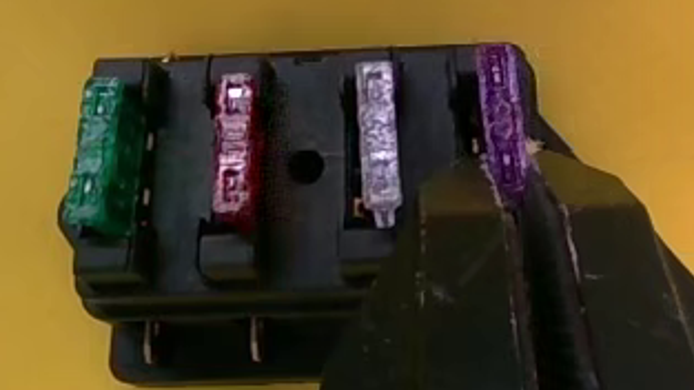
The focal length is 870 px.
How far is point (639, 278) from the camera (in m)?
0.071
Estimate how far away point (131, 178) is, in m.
0.119
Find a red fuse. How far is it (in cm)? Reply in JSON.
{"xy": [238, 136], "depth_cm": 11.9}
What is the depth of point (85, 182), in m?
0.115
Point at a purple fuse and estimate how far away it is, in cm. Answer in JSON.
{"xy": [499, 83], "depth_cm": 11.2}
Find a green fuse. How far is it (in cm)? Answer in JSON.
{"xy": [100, 202], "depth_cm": 11.3}
